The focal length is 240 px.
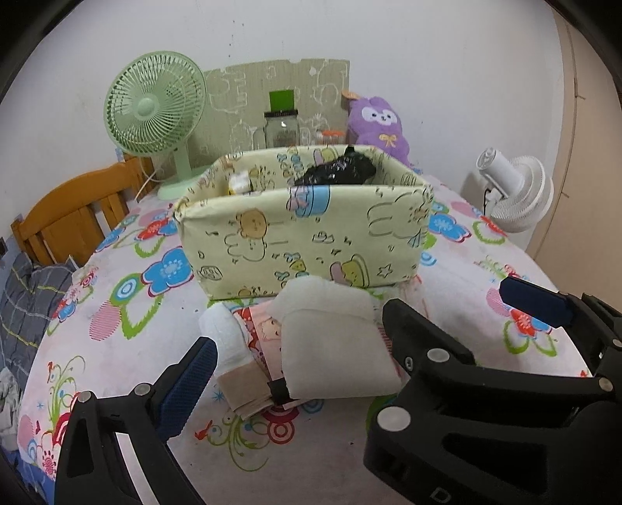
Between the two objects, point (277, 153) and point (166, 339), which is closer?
point (166, 339)

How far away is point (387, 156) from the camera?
228mm

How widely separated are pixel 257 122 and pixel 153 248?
428 millimetres

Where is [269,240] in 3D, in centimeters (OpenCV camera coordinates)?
(-3.1, -2.2, 16.8)

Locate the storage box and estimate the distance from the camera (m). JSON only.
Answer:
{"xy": [303, 237], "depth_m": 0.170}

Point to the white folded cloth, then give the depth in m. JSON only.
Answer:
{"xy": [334, 342], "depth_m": 0.138}

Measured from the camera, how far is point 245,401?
131 millimetres

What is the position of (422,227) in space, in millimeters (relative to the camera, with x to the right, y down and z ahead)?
(86, -35, 173)

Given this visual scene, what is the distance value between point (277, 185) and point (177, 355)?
0.728 ft

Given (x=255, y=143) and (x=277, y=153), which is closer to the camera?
(x=277, y=153)

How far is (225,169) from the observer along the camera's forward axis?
0.820ft

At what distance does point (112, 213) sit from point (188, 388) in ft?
2.576

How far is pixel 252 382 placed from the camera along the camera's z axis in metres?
0.141

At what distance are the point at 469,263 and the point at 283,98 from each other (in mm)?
443

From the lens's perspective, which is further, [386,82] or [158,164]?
[158,164]

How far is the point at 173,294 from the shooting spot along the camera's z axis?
8.56 inches

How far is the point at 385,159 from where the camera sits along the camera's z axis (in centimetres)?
22.8

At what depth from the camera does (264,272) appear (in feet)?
0.617

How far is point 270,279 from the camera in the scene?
0.194 meters
